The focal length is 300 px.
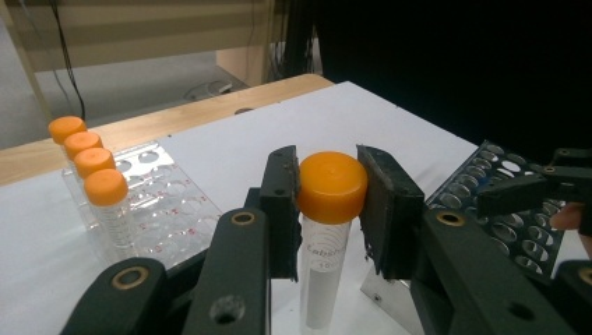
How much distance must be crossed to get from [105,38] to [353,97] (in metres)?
1.228

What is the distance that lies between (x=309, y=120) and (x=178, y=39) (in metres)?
1.275

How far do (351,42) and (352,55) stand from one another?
0.054m

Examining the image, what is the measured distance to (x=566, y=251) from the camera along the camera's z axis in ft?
1.107

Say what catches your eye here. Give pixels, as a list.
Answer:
- tube (324, 231)

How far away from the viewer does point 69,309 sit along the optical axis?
229mm

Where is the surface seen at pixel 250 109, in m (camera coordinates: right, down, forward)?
(-0.080, -0.103, 0.540)

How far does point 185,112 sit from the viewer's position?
1.663 ft

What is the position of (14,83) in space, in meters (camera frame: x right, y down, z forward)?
(-1.656, -0.498, 1.776)

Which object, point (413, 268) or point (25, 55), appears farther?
point (25, 55)

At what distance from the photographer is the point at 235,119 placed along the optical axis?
1.547ft

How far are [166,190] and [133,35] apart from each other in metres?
1.408

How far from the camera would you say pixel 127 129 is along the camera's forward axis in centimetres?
44.9

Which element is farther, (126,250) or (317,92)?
(317,92)

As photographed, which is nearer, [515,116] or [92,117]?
[515,116]

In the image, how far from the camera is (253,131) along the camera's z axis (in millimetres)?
451

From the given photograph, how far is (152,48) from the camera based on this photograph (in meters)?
1.428

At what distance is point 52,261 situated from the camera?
25.6 centimetres
